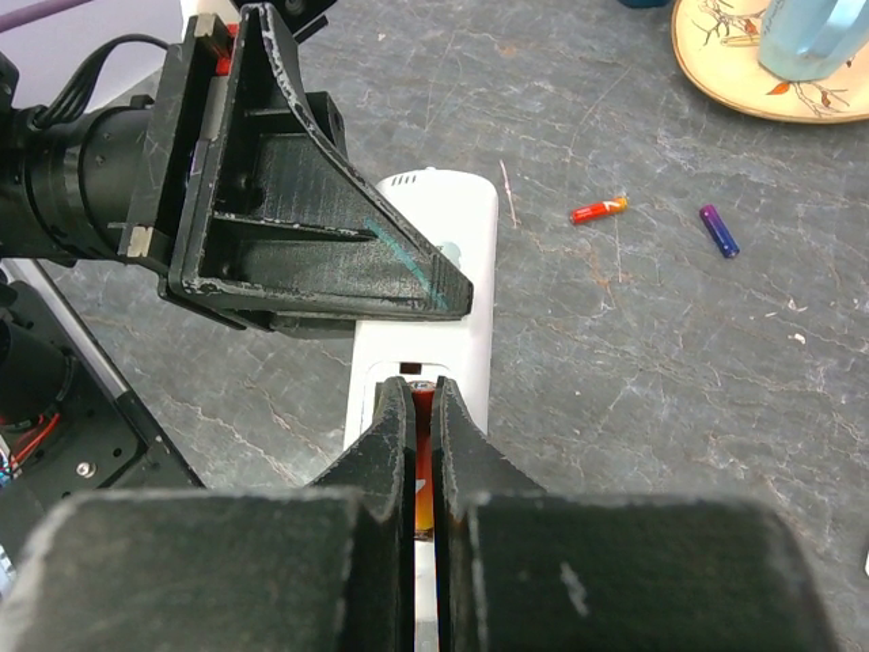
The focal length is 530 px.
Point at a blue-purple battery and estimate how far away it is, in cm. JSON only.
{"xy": [710, 216], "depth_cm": 39.2}
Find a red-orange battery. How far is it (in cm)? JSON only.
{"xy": [595, 211], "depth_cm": 40.3}
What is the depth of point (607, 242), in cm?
40.0
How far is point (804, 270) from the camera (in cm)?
37.5
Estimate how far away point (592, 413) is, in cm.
34.7
